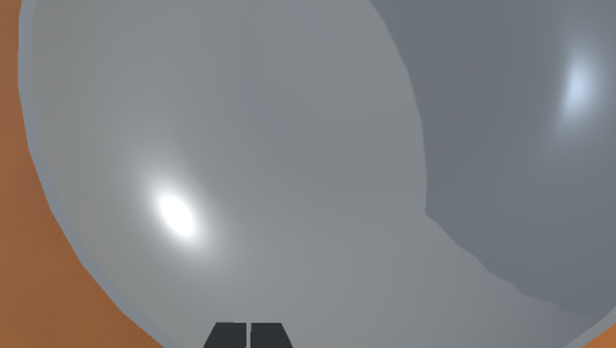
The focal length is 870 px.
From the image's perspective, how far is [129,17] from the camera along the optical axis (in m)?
0.219

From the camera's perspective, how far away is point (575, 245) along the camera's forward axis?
23.5cm

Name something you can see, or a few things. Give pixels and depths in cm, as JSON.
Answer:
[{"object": "bowl", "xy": [382, 84], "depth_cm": 23.9}]

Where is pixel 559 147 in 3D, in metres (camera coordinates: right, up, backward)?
(0.069, 0.007, -0.242)

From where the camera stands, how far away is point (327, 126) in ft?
0.789

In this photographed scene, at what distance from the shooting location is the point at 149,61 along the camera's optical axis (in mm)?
225

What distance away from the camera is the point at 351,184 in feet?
0.802

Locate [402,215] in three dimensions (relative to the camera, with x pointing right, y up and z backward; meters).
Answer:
(0.027, -0.012, -0.247)

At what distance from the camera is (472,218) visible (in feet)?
0.807

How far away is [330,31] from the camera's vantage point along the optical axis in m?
0.235

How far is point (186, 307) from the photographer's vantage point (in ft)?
0.725
